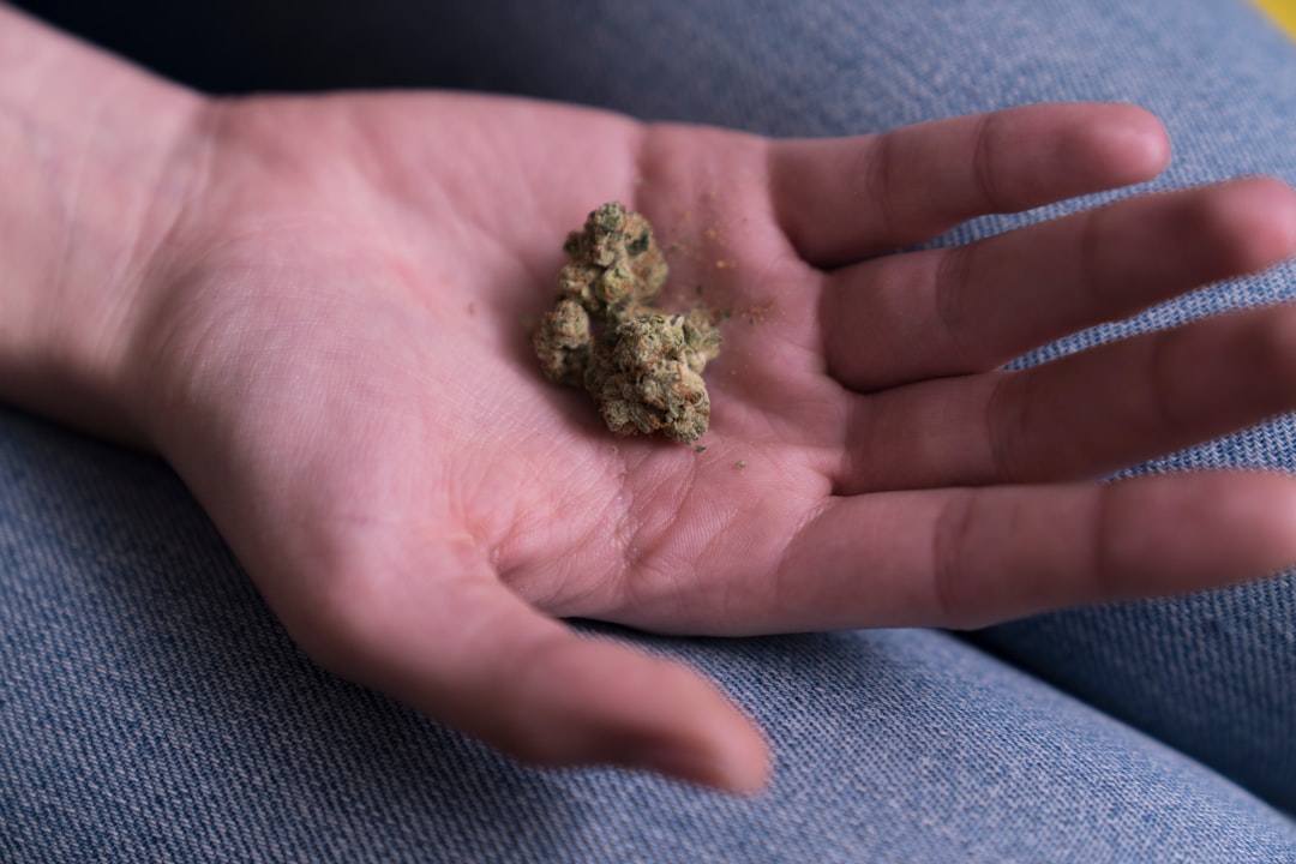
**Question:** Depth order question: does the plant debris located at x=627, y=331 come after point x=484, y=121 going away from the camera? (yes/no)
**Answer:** no

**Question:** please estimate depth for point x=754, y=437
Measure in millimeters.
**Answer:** 170 millimeters

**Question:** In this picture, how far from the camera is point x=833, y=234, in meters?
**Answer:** 0.180 meters

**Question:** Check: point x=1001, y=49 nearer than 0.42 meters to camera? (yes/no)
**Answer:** yes

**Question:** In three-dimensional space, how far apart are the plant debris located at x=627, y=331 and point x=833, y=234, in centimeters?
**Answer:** 3.6 centimeters

